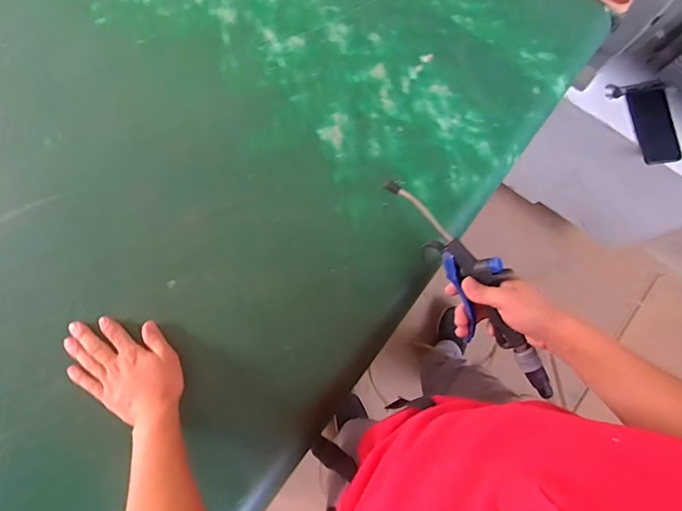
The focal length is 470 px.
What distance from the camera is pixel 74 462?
0.590 meters

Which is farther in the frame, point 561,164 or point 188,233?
point 561,164

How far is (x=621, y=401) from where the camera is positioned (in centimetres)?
49.2

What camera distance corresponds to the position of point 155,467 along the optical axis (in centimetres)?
46.3

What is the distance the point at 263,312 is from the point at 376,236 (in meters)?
0.190

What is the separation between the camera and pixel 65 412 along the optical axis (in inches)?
23.50

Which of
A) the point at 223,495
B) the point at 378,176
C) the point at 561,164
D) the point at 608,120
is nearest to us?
the point at 223,495

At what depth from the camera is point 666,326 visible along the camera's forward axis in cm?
178.8

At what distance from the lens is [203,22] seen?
0.724 metres

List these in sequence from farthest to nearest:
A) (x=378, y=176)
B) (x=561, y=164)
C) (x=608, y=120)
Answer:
(x=561, y=164), (x=608, y=120), (x=378, y=176)

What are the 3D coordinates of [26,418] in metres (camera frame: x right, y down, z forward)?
(-0.400, 0.207, 0.592)

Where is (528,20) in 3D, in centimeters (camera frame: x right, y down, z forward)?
(30.4, -38.1, 76.3)

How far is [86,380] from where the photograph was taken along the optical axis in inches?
23.51

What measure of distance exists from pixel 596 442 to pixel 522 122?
1.760 ft

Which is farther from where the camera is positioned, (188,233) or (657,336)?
(657,336)

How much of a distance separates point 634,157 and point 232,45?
38.59 inches

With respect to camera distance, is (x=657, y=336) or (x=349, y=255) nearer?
(x=349, y=255)

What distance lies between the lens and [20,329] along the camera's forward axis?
0.604 meters

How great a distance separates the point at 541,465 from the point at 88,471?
544 mm

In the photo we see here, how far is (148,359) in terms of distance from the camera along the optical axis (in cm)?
57.9

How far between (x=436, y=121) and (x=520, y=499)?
552mm

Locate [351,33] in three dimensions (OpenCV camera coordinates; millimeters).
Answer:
(17, -347, 734)

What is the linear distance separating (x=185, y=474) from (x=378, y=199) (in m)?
0.422
